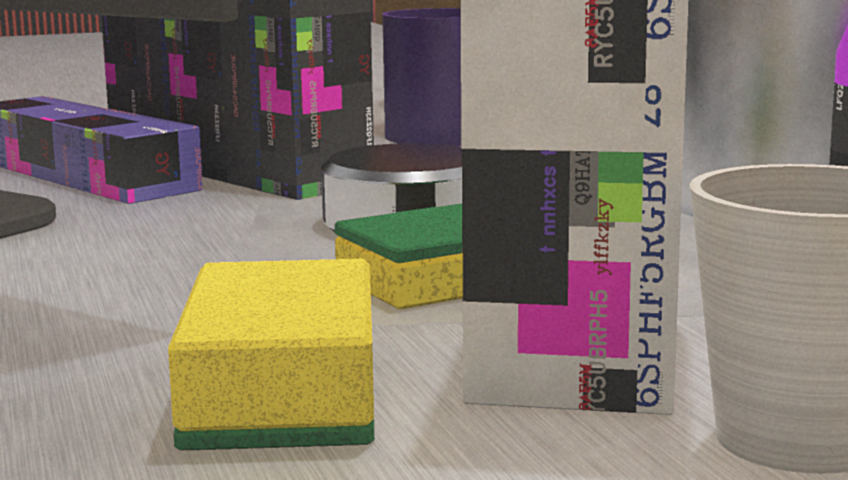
Which sits in front relative to the camera, the box at (x=99, y=149) or the sponge at (x=274, y=356)?
sponge
Tell me how far into the scene point (x=350, y=140) sits, measured from the camera. (in centimetres) Digits only.
76.1
Is point (x=719, y=192) less than 30 cm away from where the picture was taken? Answer yes or no.
No.
Point (x=498, y=33) — depth? (in centimetres) Digits only.
41.2
how far away is point (x=352, y=443) from the camera in this shot
(in centimetres) Digits only.
41.1
